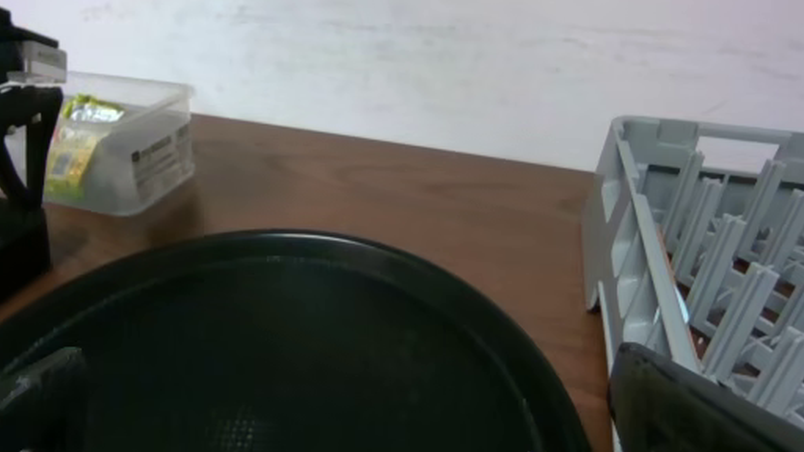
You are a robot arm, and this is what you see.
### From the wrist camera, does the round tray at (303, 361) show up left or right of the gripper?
left

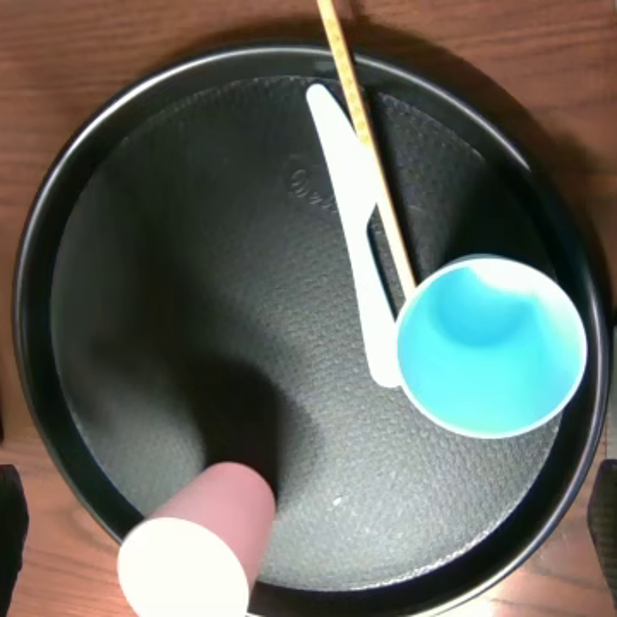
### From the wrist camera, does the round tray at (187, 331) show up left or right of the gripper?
left

